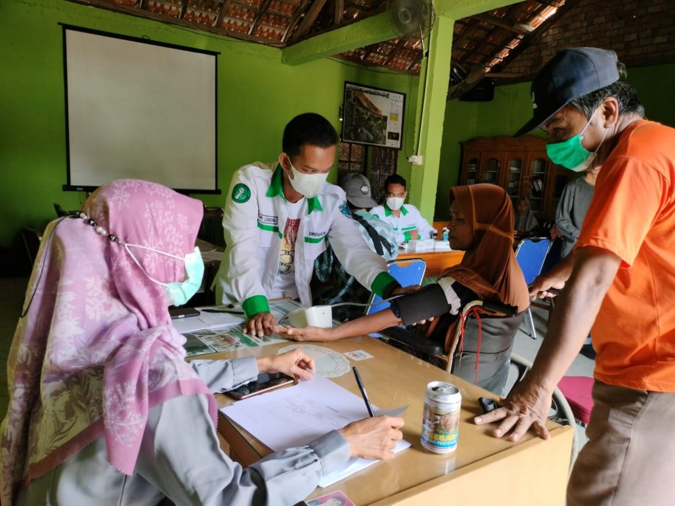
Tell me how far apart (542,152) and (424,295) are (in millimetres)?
6638

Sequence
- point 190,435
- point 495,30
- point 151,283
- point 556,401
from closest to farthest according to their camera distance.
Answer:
point 190,435 < point 151,283 < point 556,401 < point 495,30

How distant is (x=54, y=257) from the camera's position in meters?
0.83

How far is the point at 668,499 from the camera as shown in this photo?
3.38 feet

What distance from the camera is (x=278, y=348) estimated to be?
1413 mm

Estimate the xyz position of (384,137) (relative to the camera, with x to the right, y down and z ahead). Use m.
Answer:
(0.82, -2.00, 8.08)

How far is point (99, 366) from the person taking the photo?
0.77 m

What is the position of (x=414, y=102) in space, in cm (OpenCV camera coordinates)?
(139, -273, 841)

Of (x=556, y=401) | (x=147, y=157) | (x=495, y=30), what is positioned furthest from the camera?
(x=495, y=30)

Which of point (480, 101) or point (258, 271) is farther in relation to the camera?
point (480, 101)

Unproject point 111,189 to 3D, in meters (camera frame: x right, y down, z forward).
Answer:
(-0.42, -0.12, 0.86)

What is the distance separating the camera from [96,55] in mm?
5492

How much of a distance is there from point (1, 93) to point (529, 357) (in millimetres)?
5925

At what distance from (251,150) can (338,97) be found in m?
1.72

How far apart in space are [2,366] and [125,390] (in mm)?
2856

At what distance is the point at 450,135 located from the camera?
8.77 meters

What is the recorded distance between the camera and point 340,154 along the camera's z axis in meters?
7.66

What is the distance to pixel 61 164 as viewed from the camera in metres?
5.52

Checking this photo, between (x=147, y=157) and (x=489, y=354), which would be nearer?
(x=489, y=354)

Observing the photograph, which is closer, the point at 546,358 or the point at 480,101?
the point at 546,358

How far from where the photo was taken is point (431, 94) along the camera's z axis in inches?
189

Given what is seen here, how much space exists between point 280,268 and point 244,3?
17.2 ft

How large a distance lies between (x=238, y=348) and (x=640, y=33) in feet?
24.4
